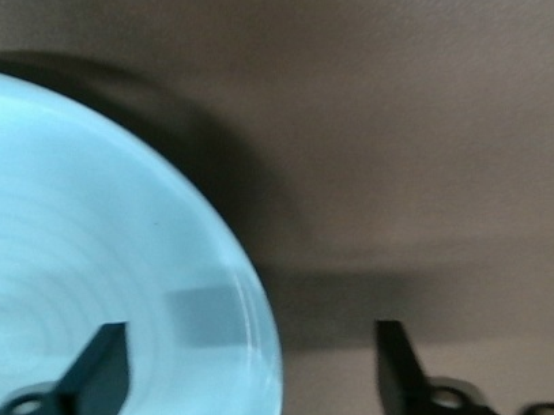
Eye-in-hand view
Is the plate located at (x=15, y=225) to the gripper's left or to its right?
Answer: It's left for the plate located at (x=15, y=225).
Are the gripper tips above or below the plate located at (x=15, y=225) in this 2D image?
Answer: The gripper tips appear below the plate located at (x=15, y=225) in the 2D image.
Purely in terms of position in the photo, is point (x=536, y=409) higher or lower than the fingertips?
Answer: In the photo, point (x=536, y=409) appears lower than the fingertips.
